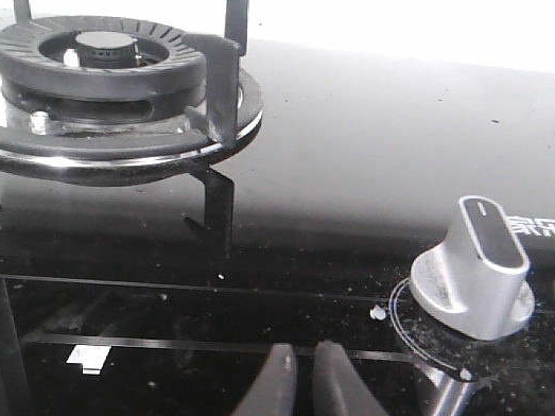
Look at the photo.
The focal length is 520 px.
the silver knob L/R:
right
